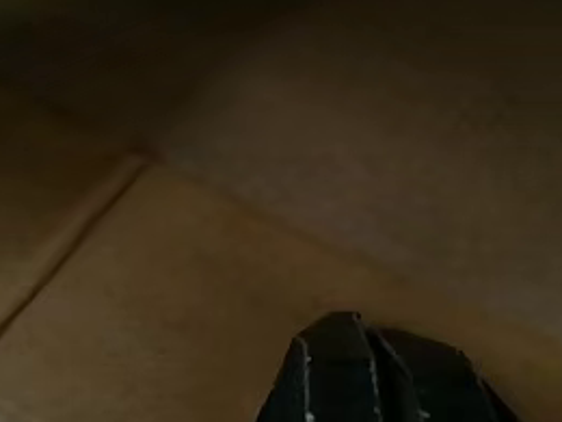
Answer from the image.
Range to point column 420, row 195? Report lengths in centimeters. A rough figure will do.
Answer:
13
Give me the depth of point column 491, row 312. Report lengths in centimeters. A rough figure will do.
Answer:
11
What distance is point column 72, row 70 from the camera at? Report lengths in centimeters. A rough figure will do.
Answer:
14
Depth to point column 407, row 87, please. Report lengths in centimeters. A rough figure will do.
Answer:
14
